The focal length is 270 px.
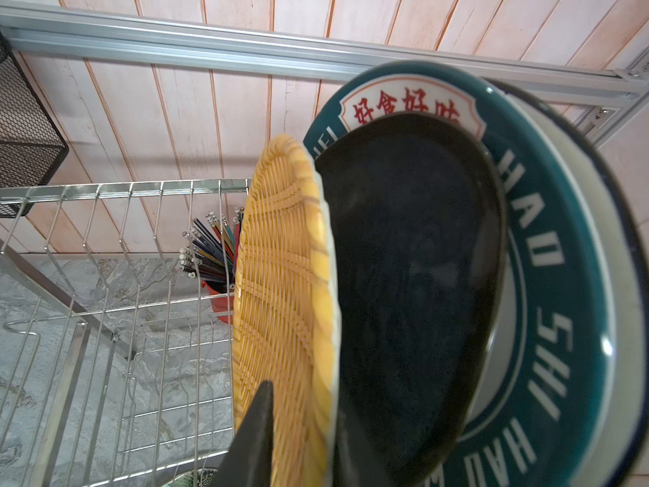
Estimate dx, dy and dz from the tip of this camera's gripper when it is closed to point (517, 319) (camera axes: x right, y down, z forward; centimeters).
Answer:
(7.4, -2.5, 0.3)

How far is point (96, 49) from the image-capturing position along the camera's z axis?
252 millimetres

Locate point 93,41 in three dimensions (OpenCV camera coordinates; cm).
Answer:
(-23.2, -19.1, 24.9)

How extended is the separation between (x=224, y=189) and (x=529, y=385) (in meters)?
0.224

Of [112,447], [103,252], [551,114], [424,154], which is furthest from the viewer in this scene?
[103,252]

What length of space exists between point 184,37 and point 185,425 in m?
0.473

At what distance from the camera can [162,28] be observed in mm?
262

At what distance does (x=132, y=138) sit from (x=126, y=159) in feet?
0.128

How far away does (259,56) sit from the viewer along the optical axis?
11.31 inches

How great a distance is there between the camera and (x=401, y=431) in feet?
0.362

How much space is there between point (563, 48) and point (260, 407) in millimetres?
521

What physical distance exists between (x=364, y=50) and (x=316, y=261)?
12.64 inches

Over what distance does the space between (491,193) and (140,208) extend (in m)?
0.536

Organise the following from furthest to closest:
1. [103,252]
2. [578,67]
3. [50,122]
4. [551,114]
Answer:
[103,252], [578,67], [50,122], [551,114]

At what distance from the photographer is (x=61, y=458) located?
1.114 ft

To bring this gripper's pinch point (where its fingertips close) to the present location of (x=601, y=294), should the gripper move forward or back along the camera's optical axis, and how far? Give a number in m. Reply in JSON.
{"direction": "back", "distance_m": 0.022}

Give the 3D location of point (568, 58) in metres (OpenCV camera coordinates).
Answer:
(0.317, -0.228, 0.386)

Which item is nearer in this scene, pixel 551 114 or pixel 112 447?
pixel 551 114

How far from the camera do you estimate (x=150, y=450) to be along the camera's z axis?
1.201 feet

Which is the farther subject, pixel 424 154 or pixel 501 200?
pixel 424 154

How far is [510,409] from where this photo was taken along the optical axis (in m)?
0.098

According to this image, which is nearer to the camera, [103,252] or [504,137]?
[504,137]

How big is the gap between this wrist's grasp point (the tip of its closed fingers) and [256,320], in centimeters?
10.7

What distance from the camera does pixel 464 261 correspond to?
0.101 meters

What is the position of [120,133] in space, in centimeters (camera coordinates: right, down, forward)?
(-29.2, -14.8, 36.0)

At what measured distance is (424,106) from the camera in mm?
116

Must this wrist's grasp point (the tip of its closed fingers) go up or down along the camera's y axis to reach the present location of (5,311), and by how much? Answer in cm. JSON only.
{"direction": "down", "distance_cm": 6.0}
